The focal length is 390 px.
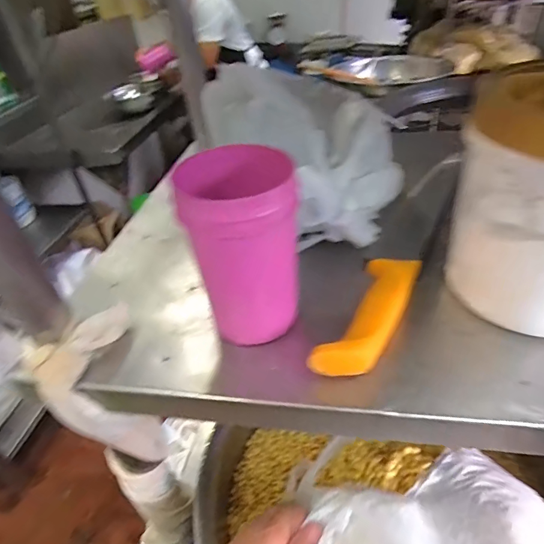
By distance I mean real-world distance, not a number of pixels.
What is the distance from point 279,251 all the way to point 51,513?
1518 mm

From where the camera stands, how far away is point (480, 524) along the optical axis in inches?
13.62

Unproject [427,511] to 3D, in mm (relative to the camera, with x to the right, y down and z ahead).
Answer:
(143, 220, 360)

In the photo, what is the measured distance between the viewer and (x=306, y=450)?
618 mm

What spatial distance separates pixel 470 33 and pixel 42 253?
246.2 cm

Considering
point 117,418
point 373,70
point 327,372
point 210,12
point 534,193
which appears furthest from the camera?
point 373,70

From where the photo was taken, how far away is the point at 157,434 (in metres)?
0.444

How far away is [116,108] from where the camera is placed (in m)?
2.075

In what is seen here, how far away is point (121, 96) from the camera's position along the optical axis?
2052 millimetres

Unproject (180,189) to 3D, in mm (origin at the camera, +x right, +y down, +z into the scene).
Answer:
(-63, -57, 272)

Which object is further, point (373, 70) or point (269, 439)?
point (373, 70)

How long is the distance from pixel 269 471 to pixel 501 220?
494 mm

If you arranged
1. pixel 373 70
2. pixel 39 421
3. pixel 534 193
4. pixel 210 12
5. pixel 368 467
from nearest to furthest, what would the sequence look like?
pixel 534 193, pixel 368 467, pixel 39 421, pixel 210 12, pixel 373 70

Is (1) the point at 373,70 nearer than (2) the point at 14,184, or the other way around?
(2) the point at 14,184

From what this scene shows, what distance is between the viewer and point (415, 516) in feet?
1.162

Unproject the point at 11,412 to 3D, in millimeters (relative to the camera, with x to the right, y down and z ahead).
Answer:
(-919, 497, 1383)

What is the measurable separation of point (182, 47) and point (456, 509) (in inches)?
26.04

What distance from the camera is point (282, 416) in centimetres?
29.0

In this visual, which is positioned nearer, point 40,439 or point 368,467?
point 368,467

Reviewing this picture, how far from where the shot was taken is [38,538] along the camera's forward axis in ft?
4.160

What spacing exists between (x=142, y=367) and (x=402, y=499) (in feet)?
0.895

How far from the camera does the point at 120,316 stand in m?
0.339

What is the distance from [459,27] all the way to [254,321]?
2.550 meters
